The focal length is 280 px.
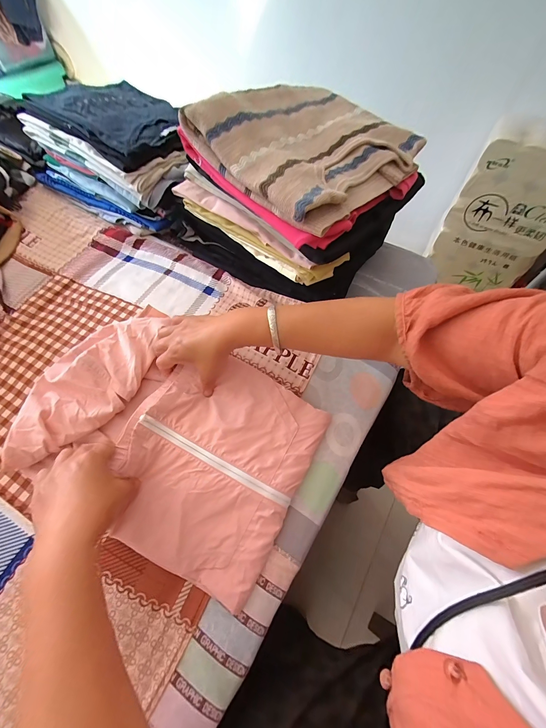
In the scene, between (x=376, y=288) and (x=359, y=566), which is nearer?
(x=376, y=288)

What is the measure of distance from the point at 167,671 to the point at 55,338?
49.4 centimetres

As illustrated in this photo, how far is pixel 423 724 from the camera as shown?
0.172 meters

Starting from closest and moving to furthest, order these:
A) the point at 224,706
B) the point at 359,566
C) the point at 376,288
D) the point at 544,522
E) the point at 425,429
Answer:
the point at 544,522 < the point at 224,706 < the point at 425,429 < the point at 376,288 < the point at 359,566

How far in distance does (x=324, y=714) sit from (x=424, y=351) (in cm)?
41.9

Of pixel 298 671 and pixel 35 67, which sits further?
pixel 35 67

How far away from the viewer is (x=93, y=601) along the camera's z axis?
0.226 meters

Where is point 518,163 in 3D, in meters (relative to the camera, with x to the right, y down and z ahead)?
(0.692, -0.564, 0.800)

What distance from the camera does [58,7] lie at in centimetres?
153.8

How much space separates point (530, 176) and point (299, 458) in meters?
1.044

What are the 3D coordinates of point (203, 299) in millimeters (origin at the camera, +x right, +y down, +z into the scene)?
(-127, -118, 521)

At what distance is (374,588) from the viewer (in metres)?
0.768

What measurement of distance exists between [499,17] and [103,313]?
0.781m

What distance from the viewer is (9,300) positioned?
0.524 m

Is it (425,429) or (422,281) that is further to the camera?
(422,281)

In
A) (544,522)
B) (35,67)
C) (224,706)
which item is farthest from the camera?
(35,67)

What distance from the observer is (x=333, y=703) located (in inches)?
13.00

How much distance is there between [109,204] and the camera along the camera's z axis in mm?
628

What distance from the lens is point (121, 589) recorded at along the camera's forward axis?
32.5cm

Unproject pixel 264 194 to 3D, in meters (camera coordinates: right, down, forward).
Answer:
(-0.011, -0.230, 0.385)

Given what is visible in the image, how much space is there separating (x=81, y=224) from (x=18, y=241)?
135 millimetres

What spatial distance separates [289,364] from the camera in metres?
0.469

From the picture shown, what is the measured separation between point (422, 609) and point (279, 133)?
24.30 inches
